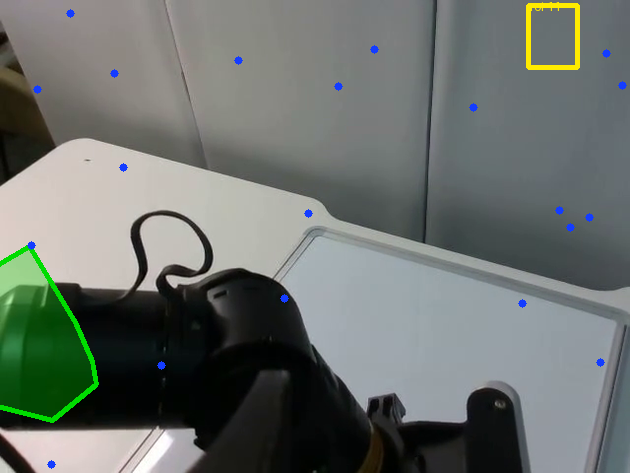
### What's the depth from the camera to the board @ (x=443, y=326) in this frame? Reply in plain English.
The z-distance from the camera to the board @ (x=443, y=326) is 65 centimetres.

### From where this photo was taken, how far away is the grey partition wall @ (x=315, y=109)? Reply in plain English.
In camera coordinates, the grey partition wall @ (x=315, y=109) has a depth of 81 centimetres.

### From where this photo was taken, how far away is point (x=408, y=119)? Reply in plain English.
Point (x=408, y=119) lies at roughly 74 centimetres from the camera.

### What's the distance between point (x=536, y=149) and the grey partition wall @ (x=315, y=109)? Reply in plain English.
The vector from point (x=536, y=149) to the grey partition wall @ (x=315, y=109) has a length of 29 centimetres.

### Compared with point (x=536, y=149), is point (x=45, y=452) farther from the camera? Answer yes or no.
no

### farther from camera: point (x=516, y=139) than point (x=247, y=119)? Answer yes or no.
no

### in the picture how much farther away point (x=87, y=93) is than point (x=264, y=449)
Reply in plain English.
The range offset of point (x=87, y=93) beyond point (x=264, y=449) is 98 centimetres.

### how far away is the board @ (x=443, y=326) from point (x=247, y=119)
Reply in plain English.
The distance separating point (x=247, y=119) and the board @ (x=443, y=326) is roughly 44 centimetres.

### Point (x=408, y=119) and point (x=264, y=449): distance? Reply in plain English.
The estimated distance from point (x=264, y=449) to point (x=408, y=119) is 70 centimetres.

